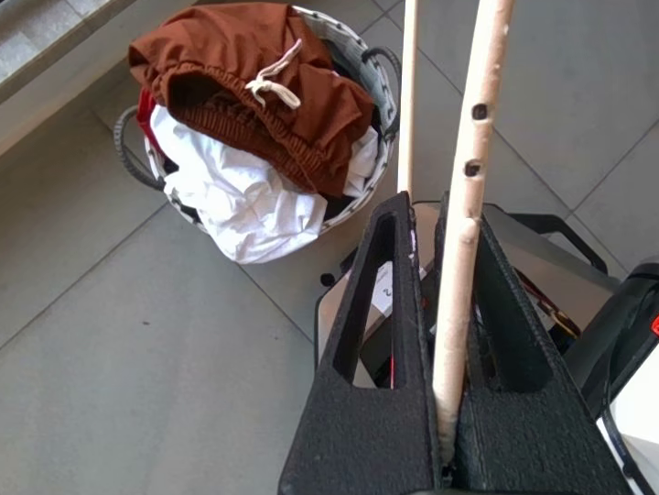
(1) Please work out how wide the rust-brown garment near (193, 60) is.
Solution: About 307 millimeters.
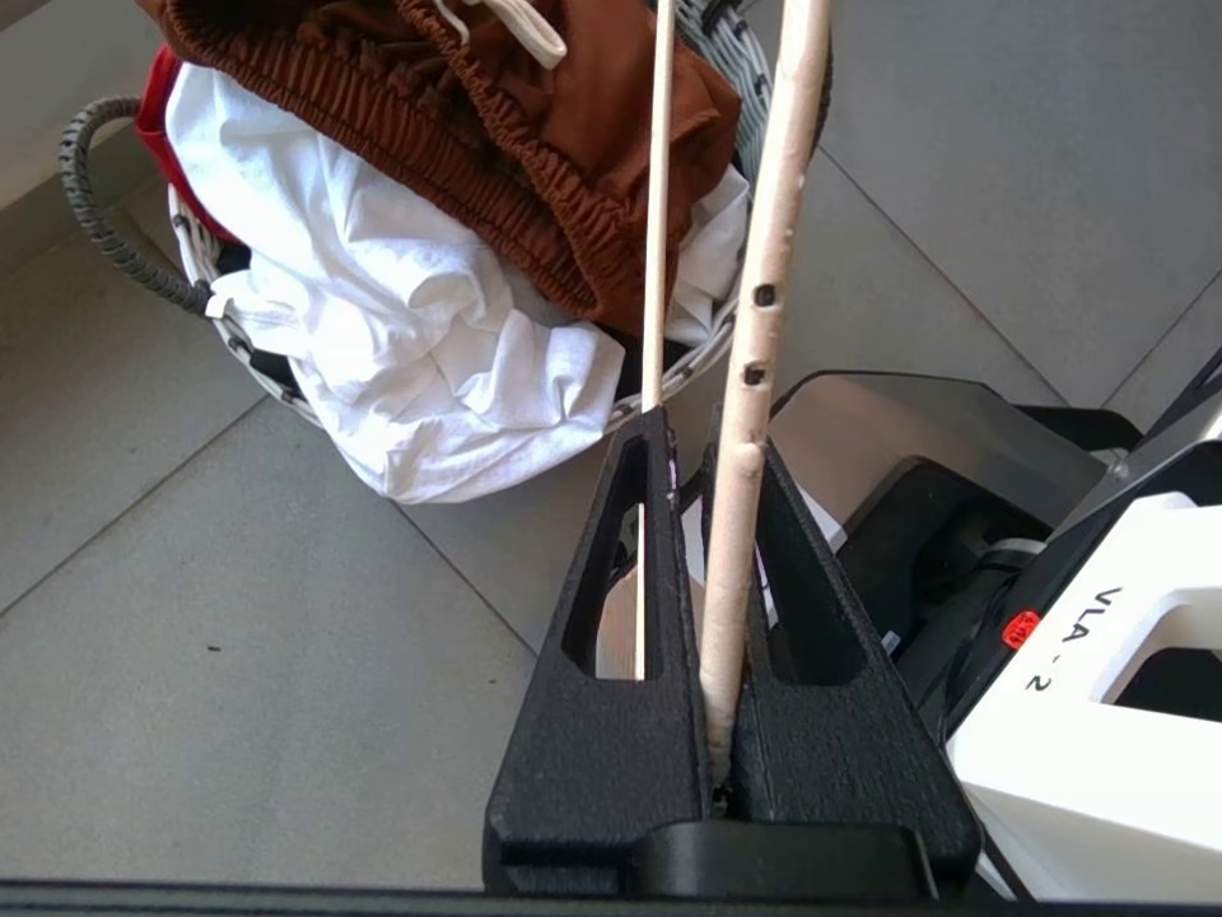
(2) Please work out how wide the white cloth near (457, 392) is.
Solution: About 119 millimeters.
